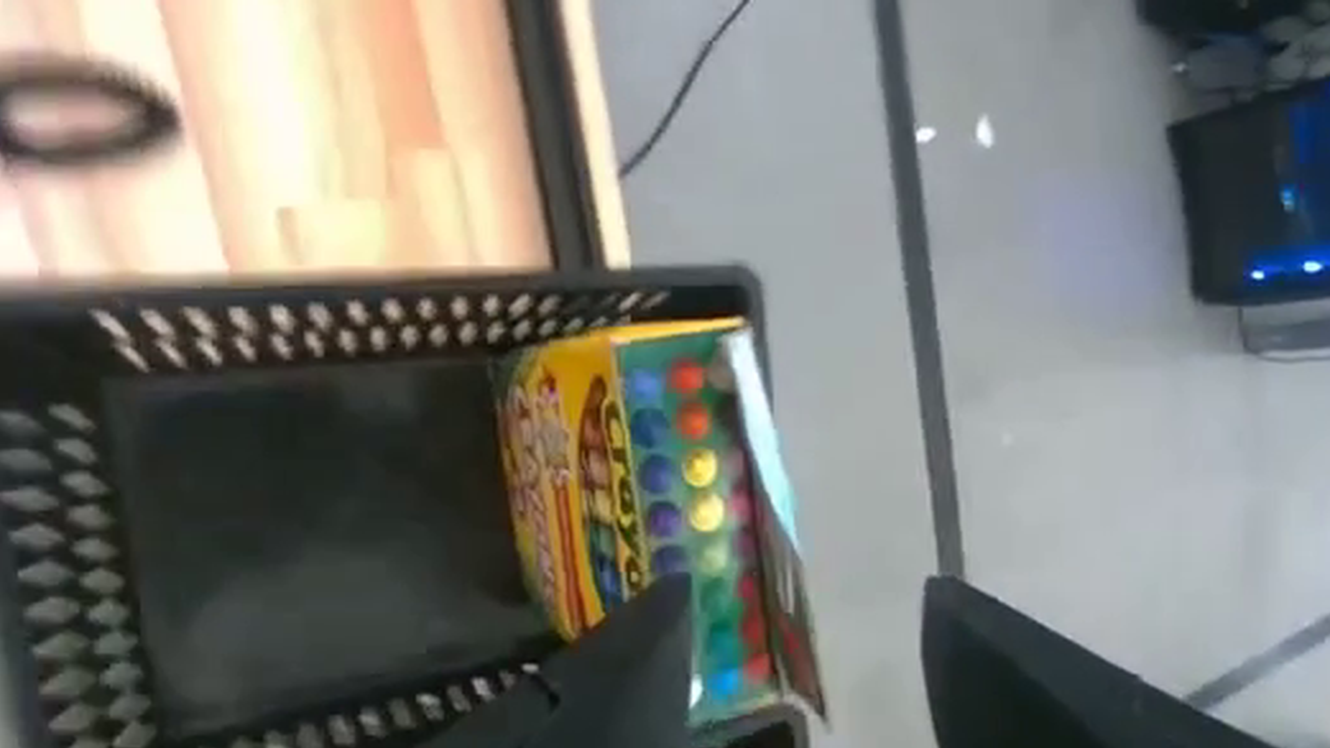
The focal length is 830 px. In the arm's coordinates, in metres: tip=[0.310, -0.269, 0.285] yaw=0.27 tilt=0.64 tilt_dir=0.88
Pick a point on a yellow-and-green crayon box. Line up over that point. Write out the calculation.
Yellow-and-green crayon box: at (652, 499)
Where the gripper would land: (596, 548)
Gap right in the image ≈ -0.004 m
Gap up in the image ≈ 0.012 m
Image right, in the arm's axes = (cos(yaw), sin(yaw)) = (cos(0.27), sin(0.27)) = (0.964, 0.267)
Image up, in the arm's axes = (-sin(yaw), cos(yaw)) = (-0.267, 0.964)
Move = gap right × image right + gap up × image up = -0.004 × (0.964, 0.267) + 0.012 × (-0.267, 0.964) = (-0.007, 0.011) m
Goal = tip + move = (0.310, -0.269) + (-0.007, 0.011) = (0.303, -0.258) m
Distance to move = √((-0.007)² + 0.011²) = 0.013 m
Lined up already (within 0.02 m)? 0.013 < 0.02, so yes
